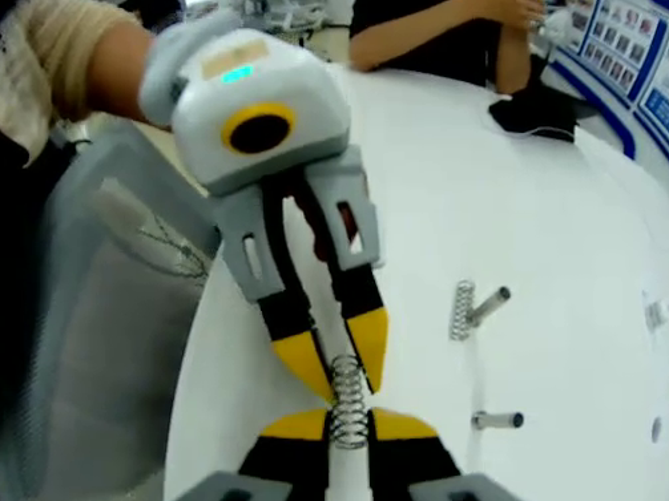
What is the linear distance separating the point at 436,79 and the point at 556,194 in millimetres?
356

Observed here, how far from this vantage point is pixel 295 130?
0.102m

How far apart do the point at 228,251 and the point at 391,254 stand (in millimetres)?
162

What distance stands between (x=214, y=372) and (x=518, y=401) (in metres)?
0.261

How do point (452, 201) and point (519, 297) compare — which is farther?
point (452, 201)

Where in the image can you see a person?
(452, 17)

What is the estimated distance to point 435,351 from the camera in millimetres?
207

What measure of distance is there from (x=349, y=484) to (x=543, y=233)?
33.7 cm

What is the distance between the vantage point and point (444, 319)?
221 millimetres

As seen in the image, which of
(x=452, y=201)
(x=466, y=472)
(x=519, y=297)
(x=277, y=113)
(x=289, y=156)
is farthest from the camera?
(x=452, y=201)

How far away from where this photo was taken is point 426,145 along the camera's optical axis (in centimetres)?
35.0

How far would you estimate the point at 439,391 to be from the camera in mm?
189

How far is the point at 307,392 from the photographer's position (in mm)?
193

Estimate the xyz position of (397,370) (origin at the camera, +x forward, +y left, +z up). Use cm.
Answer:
(20.1, -4.8, -9.3)

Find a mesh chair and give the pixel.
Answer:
[121, 295]

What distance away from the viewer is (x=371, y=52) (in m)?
0.439

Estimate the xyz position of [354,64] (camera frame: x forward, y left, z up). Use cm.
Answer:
(47.7, -3.4, 38.0)

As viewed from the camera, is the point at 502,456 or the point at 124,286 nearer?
the point at 502,456

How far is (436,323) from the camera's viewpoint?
0.722ft
